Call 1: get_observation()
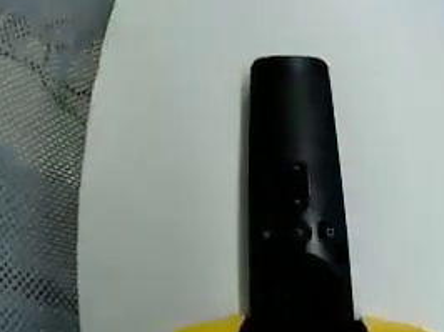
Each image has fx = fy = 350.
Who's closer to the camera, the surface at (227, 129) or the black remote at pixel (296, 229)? The black remote at pixel (296, 229)
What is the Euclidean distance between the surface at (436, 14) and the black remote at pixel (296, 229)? Approx. 16.0 centimeters
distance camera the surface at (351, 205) Approx. 13.9 centimeters
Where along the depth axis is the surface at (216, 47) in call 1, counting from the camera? Approx. 19.5 centimeters
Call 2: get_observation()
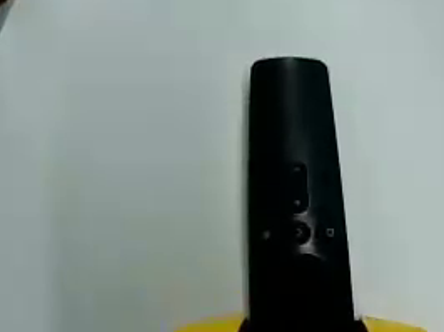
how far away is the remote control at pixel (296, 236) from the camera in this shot Approx. 12.3 centimeters
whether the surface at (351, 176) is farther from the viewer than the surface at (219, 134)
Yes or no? No
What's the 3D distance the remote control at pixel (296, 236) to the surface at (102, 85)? Approx. 15.8 centimeters
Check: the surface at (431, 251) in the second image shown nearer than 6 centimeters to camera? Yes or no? No
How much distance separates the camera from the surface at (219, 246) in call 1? Approx. 14.7 centimeters
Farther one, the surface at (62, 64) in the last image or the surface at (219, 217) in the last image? The surface at (62, 64) in the last image
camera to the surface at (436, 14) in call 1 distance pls Approx. 16.9 centimeters
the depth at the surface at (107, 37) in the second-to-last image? Approx. 22.5 centimeters
